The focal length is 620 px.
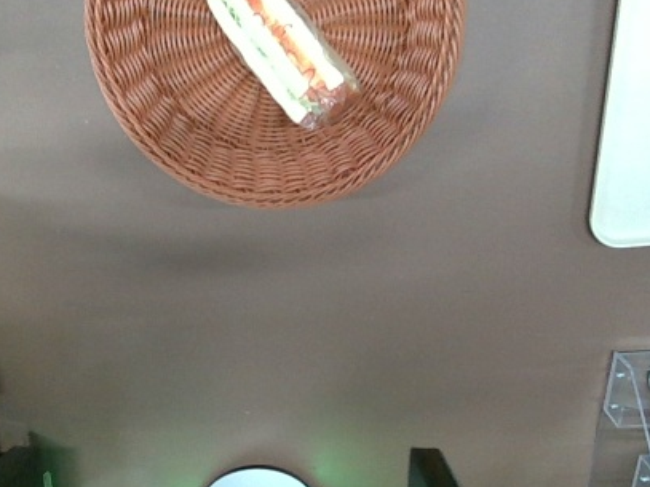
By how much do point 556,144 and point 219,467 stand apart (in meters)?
0.51

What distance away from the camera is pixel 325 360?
2.204ft

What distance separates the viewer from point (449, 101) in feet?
1.87

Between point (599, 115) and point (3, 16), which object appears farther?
point (599, 115)

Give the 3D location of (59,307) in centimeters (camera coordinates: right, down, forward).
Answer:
(-27.8, 6.7, 62.7)

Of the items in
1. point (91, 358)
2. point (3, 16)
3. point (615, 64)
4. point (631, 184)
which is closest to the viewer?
point (3, 16)

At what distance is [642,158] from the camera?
60.3cm

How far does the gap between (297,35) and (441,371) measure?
40.3 centimetres

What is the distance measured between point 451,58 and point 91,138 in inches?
12.74

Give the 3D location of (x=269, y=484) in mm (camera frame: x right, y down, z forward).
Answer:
(-64, 275, 696)

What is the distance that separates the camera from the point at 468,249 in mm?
631

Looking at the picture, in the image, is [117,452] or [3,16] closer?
[3,16]

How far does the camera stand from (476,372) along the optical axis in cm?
69.0

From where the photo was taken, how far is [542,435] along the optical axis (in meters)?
0.73

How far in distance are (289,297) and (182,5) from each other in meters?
0.30

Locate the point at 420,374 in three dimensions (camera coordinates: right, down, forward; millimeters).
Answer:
(104, 144, 687)

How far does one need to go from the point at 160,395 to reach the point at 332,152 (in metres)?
0.34

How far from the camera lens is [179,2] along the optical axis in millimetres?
511

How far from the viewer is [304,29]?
0.45 m

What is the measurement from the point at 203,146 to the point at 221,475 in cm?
40.9

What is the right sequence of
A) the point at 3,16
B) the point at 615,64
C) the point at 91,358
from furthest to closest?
the point at 91,358 > the point at 615,64 > the point at 3,16

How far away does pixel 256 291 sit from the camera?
2.080 ft

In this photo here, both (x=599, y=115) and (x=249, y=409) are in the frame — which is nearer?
(x=599, y=115)
